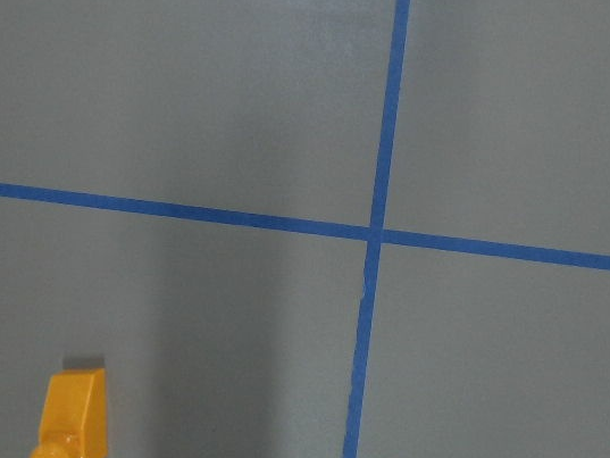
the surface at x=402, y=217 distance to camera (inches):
15
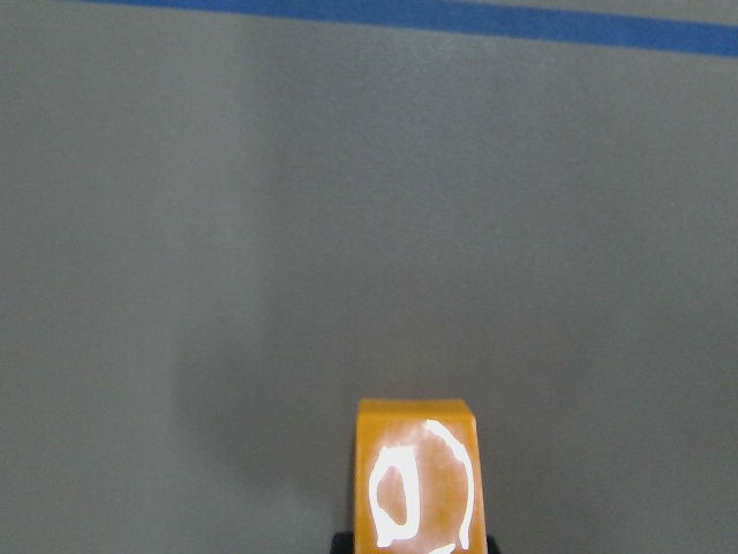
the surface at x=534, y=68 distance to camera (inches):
7
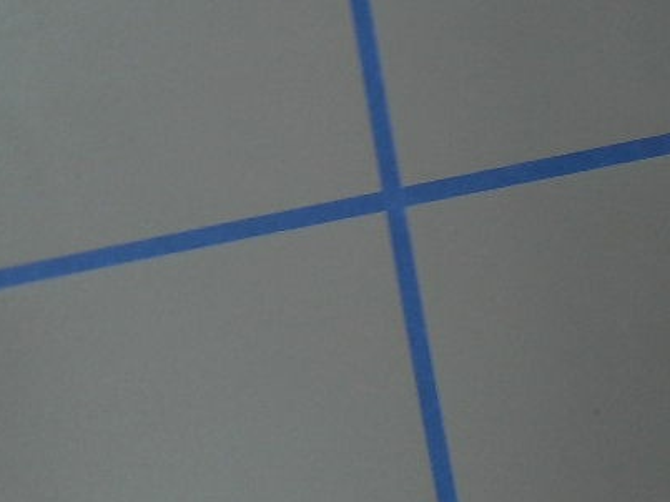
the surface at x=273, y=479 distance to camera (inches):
16
